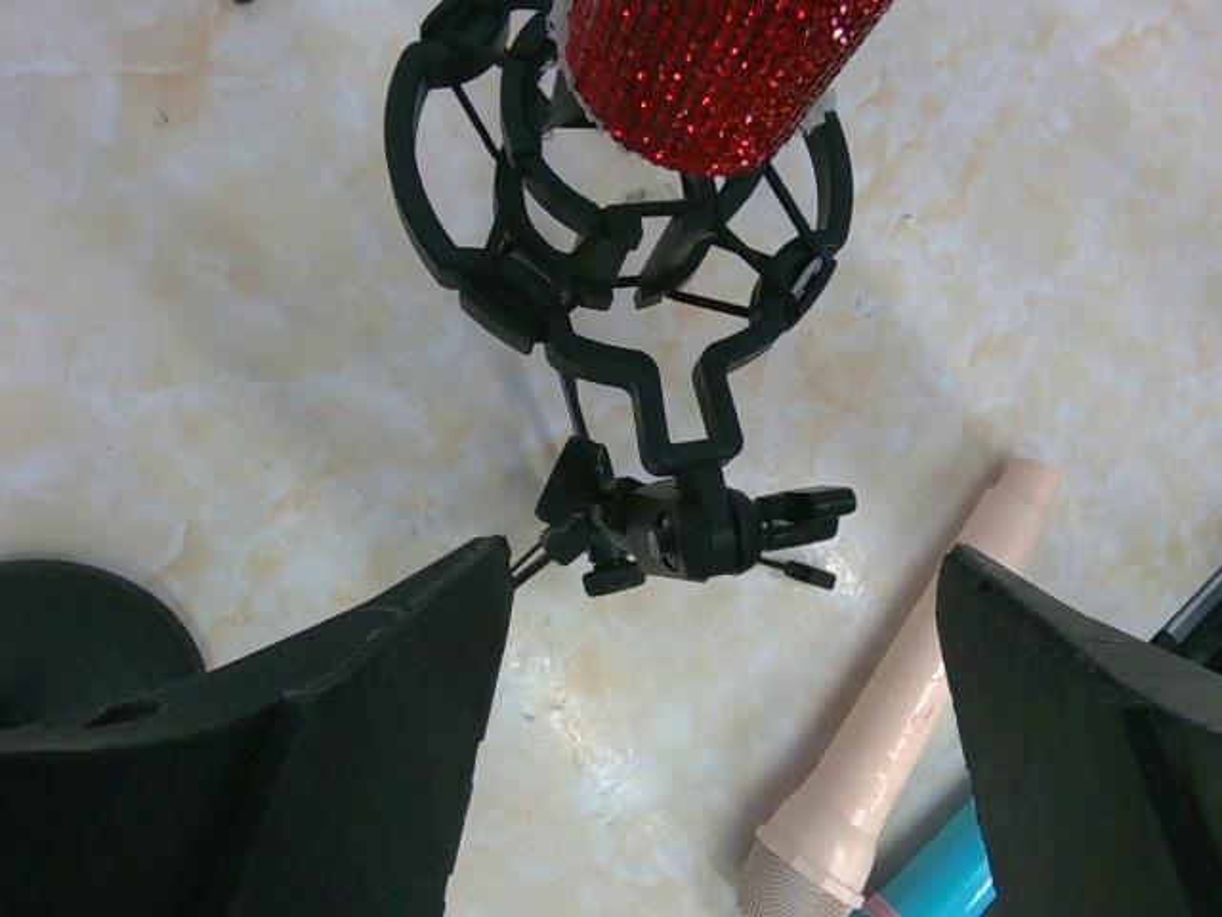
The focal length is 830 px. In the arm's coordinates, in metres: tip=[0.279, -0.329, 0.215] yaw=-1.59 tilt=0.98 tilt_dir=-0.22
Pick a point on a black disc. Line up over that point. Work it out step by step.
Black disc: at (37, 640)
Going straight down, the gripper lands at: (709, 564)
Offset right in the picture ≈ -0.180 m
Offset up in the picture ≈ -0.032 m
Picture right, in the arm's axes = (cos(yaw), sin(yaw)) = (cos(-1.59), sin(-1.59)) = (-0.019, -1.000)
Picture up, in the arm's axes = (-sin(yaw), cos(yaw)) = (1.000, -0.019)
Move = offset right · picture right + offset up · picture up = -0.180 · (-0.019, -1.000) + (-0.032) · (1.000, -0.019) = (-0.029, 0.181) m
Goal = tip + move = (0.279, -0.329) + (-0.029, 0.181) = (0.250, -0.148) m
Length of the move = √((-0.029)² + 0.181²) = 0.183 m
Already lined up (within 0.02 m)? 0.183 ≥ 0.02, so no
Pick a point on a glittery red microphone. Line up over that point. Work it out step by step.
Glittery red microphone: at (699, 75)
Going straight down, the gripper lands at: (709, 564)
Offset right in the picture ≈ -0.016 m
Offset up in the picture ≈ 0.065 m
Picture right, in the arm's axes = (cos(yaw), sin(yaw)) = (cos(-1.59), sin(-1.59)) = (-0.019, -1.000)
Picture up, in the arm's axes = (-sin(yaw), cos(yaw)) = (1.000, -0.019)
Move = offset right · picture right + offset up · picture up = -0.016 · (-0.019, -1.000) + 0.065 · (1.000, -0.019) = (0.065, 0.015) m
Goal = tip + move = (0.279, -0.329) + (0.065, 0.015) = (0.344, -0.314) m
Length of the move = √(0.065² + 0.015²) = 0.067 m
Already lined up (within 0.02 m)? 0.067 ≥ 0.02, so no
